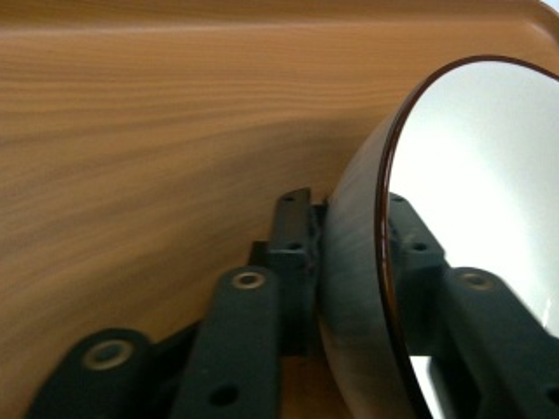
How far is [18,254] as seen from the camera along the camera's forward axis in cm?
9.9

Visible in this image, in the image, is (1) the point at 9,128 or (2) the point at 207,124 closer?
(1) the point at 9,128

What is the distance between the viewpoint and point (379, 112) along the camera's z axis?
0.161 meters

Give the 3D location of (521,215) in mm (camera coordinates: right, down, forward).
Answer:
(109, 3, 163)

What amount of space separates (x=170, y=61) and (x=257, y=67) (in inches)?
1.26

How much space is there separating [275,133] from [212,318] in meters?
0.088

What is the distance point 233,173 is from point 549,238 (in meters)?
0.142

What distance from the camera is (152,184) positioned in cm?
11.6

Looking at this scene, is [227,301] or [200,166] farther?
[200,166]

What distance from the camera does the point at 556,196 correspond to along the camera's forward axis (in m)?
0.157

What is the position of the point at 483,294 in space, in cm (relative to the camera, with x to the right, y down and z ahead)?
(3.6, 1.5, 6.5)

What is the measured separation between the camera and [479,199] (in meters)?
0.162

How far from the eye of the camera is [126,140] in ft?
0.385

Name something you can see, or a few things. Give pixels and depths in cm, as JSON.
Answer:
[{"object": "tray", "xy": [109, 123], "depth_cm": 11.7}, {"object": "bowl", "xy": [537, 210], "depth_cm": 16.1}]

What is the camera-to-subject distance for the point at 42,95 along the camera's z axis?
11.3 cm

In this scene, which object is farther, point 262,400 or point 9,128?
point 9,128

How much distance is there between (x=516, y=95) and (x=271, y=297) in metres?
0.119

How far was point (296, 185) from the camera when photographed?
0.439 ft
